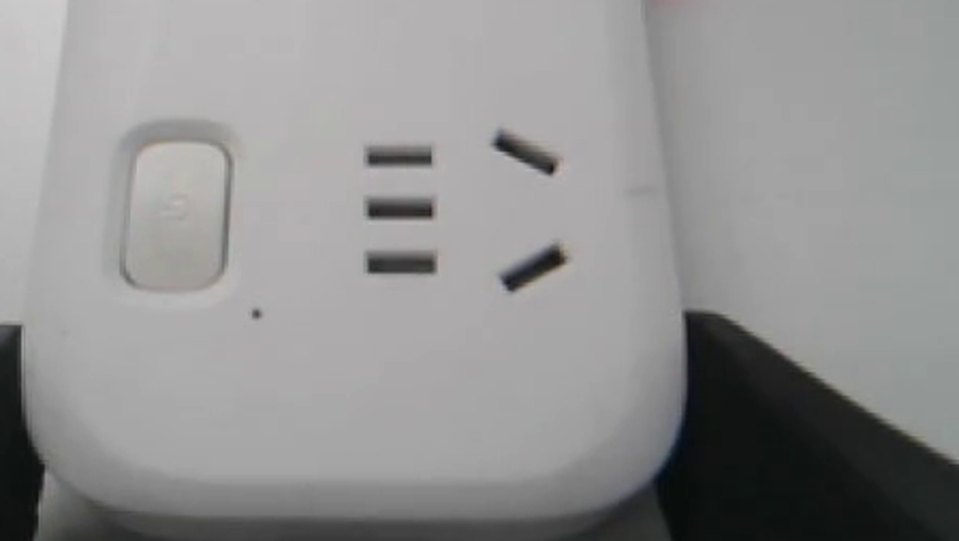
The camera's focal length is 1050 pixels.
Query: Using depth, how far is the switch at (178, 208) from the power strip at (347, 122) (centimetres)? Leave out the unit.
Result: 2.0
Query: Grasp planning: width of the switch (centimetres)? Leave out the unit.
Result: 1.0
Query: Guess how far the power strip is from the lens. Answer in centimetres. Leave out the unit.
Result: 11.2
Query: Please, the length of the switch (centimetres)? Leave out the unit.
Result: 1.6
